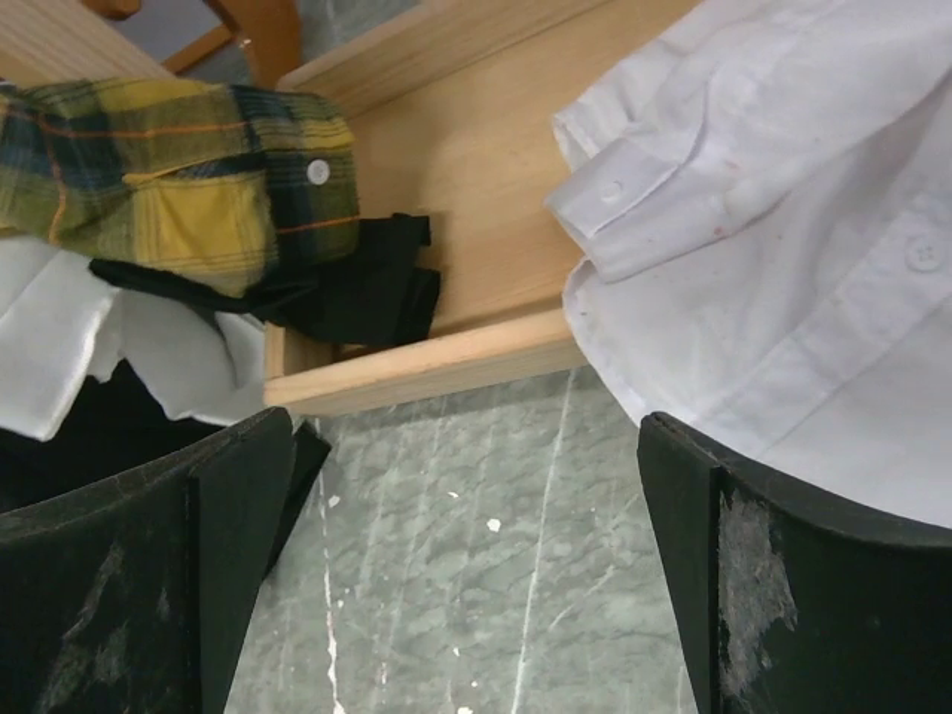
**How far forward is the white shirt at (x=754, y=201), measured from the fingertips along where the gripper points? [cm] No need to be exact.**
12 cm

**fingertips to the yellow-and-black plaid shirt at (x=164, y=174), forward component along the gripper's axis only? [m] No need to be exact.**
0.15 m

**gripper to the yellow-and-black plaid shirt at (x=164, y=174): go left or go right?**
Left

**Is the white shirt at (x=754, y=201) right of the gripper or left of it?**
Right

